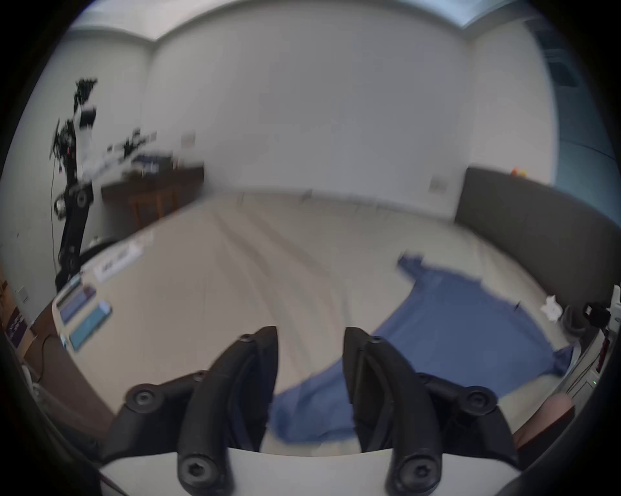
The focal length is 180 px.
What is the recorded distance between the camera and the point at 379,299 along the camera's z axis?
42.2 centimetres

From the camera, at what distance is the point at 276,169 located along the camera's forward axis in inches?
52.44

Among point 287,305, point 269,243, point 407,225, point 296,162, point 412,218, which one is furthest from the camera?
point 296,162

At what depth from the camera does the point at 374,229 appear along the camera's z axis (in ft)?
2.777

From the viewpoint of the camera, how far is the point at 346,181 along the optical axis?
1.323 m

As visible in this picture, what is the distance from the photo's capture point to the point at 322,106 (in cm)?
107.6

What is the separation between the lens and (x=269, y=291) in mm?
422

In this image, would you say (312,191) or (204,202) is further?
(312,191)

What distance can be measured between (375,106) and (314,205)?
89.7 cm

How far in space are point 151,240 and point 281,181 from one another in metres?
1.026

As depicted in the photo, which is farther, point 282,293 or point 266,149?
point 266,149

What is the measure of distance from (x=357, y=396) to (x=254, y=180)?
5.032ft

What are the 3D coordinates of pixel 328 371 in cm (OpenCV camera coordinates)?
(2.9, 20.2, 25.9)

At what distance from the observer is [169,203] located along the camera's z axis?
1.205 meters

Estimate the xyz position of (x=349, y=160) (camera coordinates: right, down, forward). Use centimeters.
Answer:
(28.9, -65.4, 125.0)

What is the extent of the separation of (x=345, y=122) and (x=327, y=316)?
1.316 m

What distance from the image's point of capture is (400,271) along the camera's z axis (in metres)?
0.541

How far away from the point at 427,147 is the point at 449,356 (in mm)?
1464

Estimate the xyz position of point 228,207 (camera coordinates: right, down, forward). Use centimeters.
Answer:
(-47.9, -24.3, 99.3)

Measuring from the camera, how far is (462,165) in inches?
43.63

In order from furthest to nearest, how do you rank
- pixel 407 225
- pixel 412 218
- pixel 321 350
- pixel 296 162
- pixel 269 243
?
pixel 296 162 > pixel 412 218 > pixel 407 225 > pixel 269 243 > pixel 321 350

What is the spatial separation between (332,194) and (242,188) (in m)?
0.747

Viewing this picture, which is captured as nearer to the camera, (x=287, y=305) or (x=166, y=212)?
(x=287, y=305)
